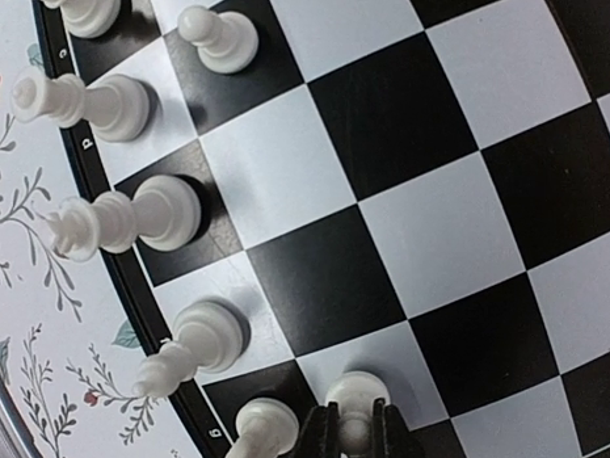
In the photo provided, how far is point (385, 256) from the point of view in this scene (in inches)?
4.18

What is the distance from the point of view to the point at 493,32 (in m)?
0.092

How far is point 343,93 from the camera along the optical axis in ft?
0.337

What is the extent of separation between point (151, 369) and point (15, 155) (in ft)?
0.393

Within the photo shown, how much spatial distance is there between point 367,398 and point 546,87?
8.9 centimetres

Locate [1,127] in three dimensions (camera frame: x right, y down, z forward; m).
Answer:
(-0.126, -0.038, 0.153)

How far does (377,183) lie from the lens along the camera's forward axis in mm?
104

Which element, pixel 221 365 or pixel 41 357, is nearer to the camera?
pixel 221 365

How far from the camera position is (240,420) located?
0.383 ft

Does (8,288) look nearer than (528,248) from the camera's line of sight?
No

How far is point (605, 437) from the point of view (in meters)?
0.099

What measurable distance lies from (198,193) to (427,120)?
0.061 m

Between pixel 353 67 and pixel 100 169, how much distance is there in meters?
0.078

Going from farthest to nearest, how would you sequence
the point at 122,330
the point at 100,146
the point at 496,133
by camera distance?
the point at 122,330 → the point at 100,146 → the point at 496,133

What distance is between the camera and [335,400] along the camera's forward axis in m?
0.110

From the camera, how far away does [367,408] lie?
0.108 m

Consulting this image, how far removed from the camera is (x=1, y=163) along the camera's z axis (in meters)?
0.155

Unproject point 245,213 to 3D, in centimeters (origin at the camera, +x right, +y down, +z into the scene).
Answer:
(-1.5, -0.4, 11.3)

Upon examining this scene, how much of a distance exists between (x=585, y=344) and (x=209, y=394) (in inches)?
4.14

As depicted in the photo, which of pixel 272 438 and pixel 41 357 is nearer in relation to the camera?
pixel 272 438

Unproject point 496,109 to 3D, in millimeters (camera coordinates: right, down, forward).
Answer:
(44, -28, 95)

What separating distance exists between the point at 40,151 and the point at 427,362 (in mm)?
151

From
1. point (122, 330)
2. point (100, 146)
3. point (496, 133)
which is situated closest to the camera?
point (496, 133)
